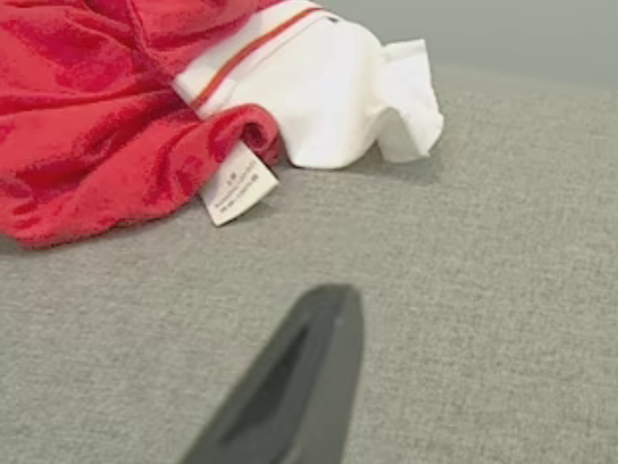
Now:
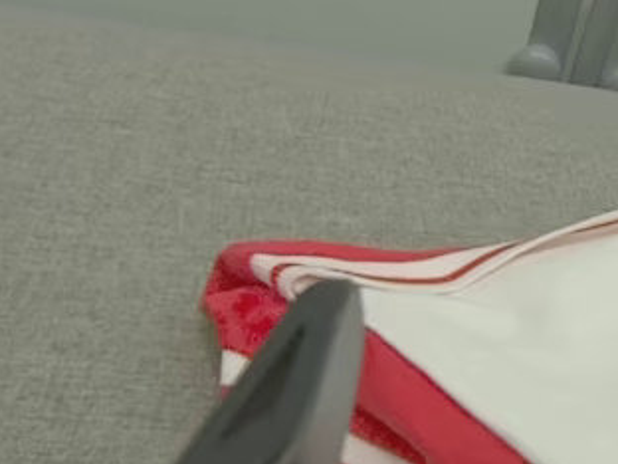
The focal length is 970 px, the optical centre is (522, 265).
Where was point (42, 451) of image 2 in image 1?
[584, 303]
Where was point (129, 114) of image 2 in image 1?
[593, 131]
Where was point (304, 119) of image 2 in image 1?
out of view
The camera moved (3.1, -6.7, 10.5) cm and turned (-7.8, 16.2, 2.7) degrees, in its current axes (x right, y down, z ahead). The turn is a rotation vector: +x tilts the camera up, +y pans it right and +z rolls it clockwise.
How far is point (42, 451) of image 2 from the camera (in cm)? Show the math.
Same point in image 1: (584, 303)
Lens distortion: small
Without the rotation = (584, 303) rotated by (7.8, -16.2, -2.7) degrees = (304, 173)
Disparity in y = 173 - 451 = -278 px
Pixels from centre = 173 - 265 = -92 px
Depth = (focal length · move down - pixels from centre · move ahead) / disparity = (970 · (-6.7) - (-92) · 10.5) / (-278) = (-6499 - (-966)) / (-278) = -5533 / (-278) = 19.9 cm
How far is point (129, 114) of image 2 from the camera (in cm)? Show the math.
Same point in image 1: (593, 131)
Lens distortion: small
Without the rotation = (593, 131) rotated by (7.8, -16.2, -2.7) degrees = (303, -9)
Disparity in x = 303 - 129 = 174 px
Pixels from centre = 303 - 522 = -219 px
Depth = (focal length · move right - pixels from centre · move ahead) / disparity = (970 · 3.1 - (-219) · 10.5) / 174 = (3007 - (-2299.5)) / 174 = 5306.5 / 174 = 30.5 cm
